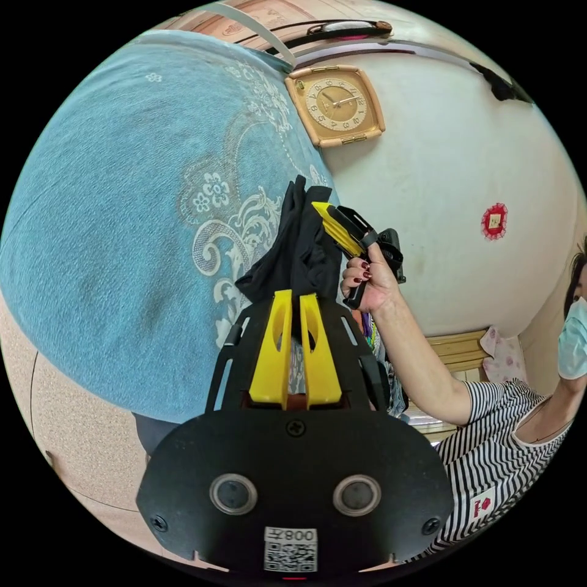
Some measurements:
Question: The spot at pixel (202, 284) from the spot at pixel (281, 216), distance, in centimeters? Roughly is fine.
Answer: approximately 23 cm

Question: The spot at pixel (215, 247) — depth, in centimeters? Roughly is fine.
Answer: approximately 18 cm

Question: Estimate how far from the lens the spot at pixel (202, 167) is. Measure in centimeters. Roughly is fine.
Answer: approximately 16 cm

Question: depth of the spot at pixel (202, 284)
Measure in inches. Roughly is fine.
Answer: approximately 6 in

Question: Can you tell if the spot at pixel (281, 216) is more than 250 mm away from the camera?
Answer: yes

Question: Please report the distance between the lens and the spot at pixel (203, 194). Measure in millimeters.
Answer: approximately 162 mm

